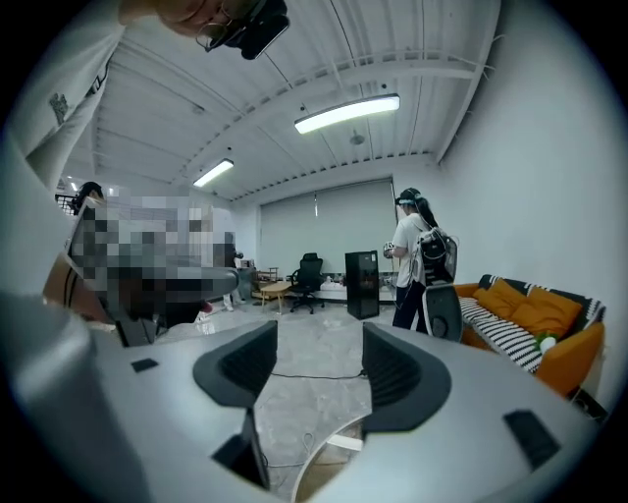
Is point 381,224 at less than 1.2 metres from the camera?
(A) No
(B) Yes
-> A
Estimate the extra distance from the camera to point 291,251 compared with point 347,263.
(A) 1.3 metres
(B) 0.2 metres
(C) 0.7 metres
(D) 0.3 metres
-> A
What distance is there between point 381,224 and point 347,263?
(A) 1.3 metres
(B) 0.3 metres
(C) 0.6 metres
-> A
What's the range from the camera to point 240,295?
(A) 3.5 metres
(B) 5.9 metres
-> A
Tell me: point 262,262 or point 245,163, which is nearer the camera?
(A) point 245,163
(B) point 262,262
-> A
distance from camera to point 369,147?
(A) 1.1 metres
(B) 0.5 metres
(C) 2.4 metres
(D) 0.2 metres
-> C
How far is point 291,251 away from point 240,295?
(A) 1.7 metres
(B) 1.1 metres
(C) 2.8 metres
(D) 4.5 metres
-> A
